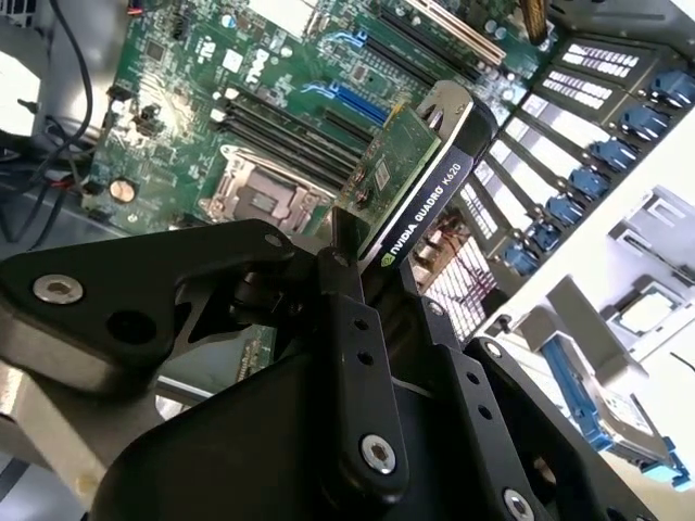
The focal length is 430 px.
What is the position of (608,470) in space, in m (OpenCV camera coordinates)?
(0.052, 0.042, 0.084)

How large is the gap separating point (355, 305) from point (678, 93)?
0.754 ft

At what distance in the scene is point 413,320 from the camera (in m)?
0.115

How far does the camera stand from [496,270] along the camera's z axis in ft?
0.983

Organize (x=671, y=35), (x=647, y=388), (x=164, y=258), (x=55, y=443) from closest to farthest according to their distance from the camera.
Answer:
(x=55, y=443) < (x=164, y=258) < (x=671, y=35) < (x=647, y=388)

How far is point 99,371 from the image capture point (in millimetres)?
62

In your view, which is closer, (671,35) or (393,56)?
(671,35)

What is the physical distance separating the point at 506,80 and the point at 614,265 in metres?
0.238

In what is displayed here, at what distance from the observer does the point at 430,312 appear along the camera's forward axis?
0.117 m

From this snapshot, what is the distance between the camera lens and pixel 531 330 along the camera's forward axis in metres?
0.467

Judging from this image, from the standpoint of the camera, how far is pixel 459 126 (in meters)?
0.114

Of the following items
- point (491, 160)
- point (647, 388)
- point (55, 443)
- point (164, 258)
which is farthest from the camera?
point (647, 388)

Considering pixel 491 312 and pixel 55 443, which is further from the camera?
pixel 491 312

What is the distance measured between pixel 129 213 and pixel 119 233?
0.023m

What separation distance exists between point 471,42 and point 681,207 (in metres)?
0.274

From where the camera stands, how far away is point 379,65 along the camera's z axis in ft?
1.069

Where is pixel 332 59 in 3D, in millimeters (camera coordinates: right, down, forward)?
(-10, -152, 323)

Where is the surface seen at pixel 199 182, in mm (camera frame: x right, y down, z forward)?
(-128, -67, 374)

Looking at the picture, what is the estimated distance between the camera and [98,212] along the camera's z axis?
1.269ft

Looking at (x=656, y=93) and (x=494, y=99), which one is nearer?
(x=656, y=93)

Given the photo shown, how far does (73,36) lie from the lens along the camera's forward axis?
0.951 feet

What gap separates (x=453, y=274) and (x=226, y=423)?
312 millimetres

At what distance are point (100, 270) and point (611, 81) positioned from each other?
28.8 cm
